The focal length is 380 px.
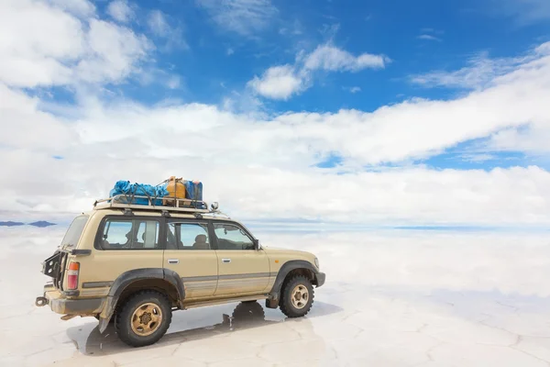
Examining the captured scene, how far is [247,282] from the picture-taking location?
22.4ft

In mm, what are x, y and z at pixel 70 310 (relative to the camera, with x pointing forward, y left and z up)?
(5098, 2759, -1710)

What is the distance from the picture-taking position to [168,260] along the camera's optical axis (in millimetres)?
5949

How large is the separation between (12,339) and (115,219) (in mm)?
2585

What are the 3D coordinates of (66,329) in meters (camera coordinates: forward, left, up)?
(6.47, 3.57, -2.50)

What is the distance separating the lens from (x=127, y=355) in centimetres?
526

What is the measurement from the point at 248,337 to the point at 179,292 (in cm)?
134

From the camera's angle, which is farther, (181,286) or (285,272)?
(285,272)

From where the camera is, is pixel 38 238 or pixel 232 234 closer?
pixel 232 234

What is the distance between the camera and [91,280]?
5250mm

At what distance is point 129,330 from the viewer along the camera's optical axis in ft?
18.0

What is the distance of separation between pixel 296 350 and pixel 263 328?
1.34 meters

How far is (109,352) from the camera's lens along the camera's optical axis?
538 cm

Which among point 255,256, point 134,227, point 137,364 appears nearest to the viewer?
point 137,364

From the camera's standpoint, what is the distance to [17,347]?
5617 mm

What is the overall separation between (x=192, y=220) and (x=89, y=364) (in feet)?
8.28

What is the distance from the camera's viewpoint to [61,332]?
634cm

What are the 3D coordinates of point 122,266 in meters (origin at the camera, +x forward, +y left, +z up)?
(5.50, 2.22, -1.21)

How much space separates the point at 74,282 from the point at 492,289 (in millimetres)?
9971

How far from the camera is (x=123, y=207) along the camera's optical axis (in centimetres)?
586

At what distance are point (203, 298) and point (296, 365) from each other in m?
2.12

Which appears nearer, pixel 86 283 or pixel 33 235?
pixel 86 283

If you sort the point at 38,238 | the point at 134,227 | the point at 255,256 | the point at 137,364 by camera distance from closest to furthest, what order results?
the point at 137,364, the point at 134,227, the point at 255,256, the point at 38,238
